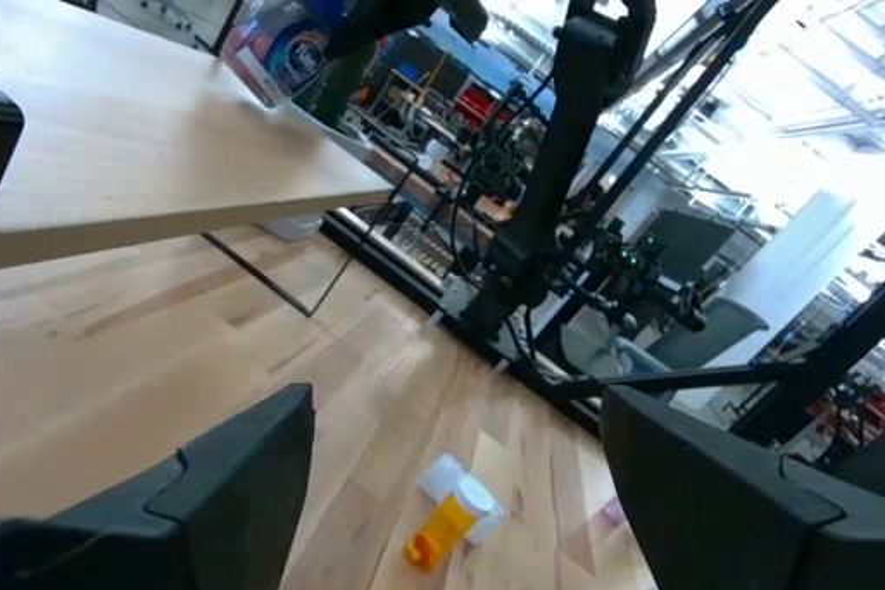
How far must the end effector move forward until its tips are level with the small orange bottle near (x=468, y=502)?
7 inches

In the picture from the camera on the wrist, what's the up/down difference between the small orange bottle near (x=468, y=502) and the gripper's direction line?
6 inches down

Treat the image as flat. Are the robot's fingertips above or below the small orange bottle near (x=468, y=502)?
above

